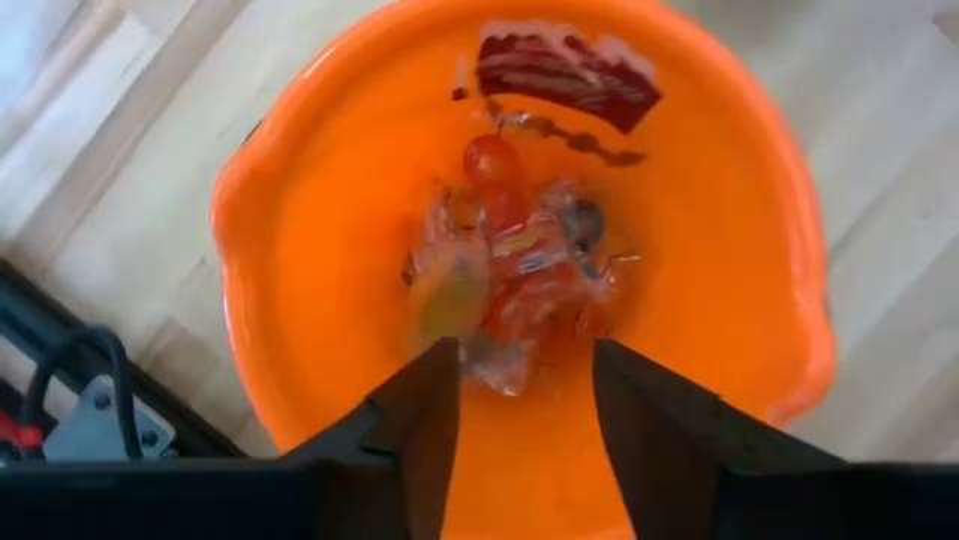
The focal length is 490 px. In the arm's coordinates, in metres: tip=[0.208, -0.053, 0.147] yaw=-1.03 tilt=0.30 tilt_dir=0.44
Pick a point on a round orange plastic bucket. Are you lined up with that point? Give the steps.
Round orange plastic bucket: pixel (364, 132)
Spot straight below the gripper: (500, 306)
Gap right in the image ≈ -0.047 m
Gap up in the image ≈ 0.063 m
Image right, in the arm's axes = (cos(yaw), sin(yaw)) = (cos(-1.03), sin(-1.03)) = (0.515, -0.857)
Image up, in the arm's axes = (-sin(yaw), cos(yaw)) = (0.857, 0.515)
Move = gap right × image right + gap up × image up = -0.047 × (0.515, -0.857) + 0.063 × (0.857, 0.515) = (0.030, 0.073) m
Goal = tip + move = (0.208, -0.053) + (0.030, 0.073) = (0.238, 0.020) m
Distance to move = √(0.030² + 0.073²) = 0.079 m
Lined up (within 0.02 m)? 0.079 ≥ 0.02, so no
